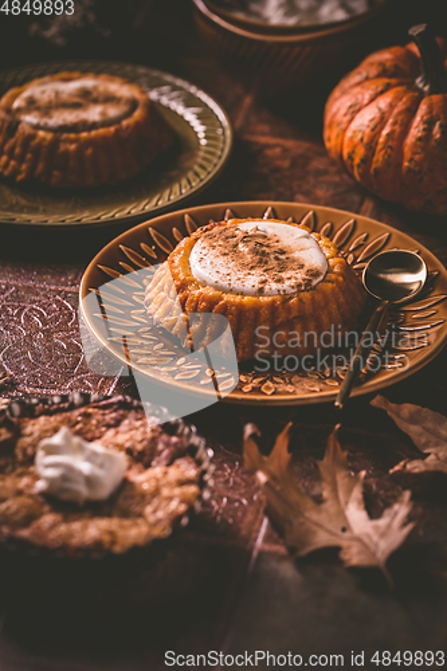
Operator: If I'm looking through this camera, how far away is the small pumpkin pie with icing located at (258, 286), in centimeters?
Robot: 41.6 centimeters.
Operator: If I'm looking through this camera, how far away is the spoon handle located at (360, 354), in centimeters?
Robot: 39.6 centimeters.
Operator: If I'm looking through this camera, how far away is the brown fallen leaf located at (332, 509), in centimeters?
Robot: 36.3 centimeters.
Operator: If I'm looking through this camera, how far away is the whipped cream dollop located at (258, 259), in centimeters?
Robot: 42.7 centimeters.
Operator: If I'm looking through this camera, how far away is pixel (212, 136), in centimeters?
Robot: 57.9 centimeters.
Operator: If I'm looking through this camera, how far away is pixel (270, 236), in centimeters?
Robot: 44.2 centimeters.
